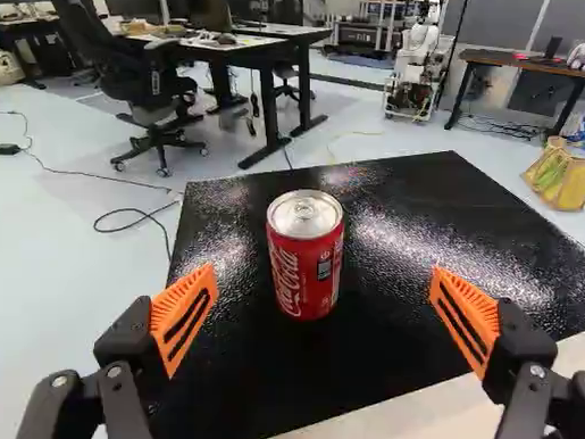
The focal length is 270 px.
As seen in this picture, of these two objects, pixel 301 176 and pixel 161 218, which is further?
pixel 161 218

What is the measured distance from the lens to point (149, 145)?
6.975ft

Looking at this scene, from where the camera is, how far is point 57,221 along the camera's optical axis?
1652 millimetres

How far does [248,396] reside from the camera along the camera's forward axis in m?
0.209

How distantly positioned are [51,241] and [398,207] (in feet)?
5.917

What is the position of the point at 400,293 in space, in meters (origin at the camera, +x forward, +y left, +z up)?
(0.263, -0.108, -0.074)

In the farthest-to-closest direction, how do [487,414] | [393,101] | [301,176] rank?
[393,101] → [301,176] → [487,414]

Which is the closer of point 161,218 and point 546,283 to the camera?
point 546,283

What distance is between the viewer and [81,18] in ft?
4.744

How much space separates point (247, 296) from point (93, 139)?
2873 millimetres

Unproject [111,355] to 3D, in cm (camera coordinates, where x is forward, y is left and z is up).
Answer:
(11.5, 7.1, -5.3)

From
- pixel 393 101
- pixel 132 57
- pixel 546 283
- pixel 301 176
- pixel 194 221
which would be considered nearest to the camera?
pixel 546 283

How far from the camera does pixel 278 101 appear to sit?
10.492ft

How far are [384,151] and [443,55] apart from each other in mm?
1314

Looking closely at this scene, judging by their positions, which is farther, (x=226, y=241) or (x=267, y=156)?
(x=267, y=156)

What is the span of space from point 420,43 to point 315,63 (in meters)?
2.571

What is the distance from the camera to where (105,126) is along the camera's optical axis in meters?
2.717

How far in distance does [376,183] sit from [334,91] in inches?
137.62

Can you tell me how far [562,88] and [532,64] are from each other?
24.86 inches

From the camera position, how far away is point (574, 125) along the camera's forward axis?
217.9 centimetres

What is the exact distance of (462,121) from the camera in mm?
2672

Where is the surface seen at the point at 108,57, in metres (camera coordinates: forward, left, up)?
(1.600, 1.020, 0.906)

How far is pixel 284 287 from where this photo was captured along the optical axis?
0.729 feet
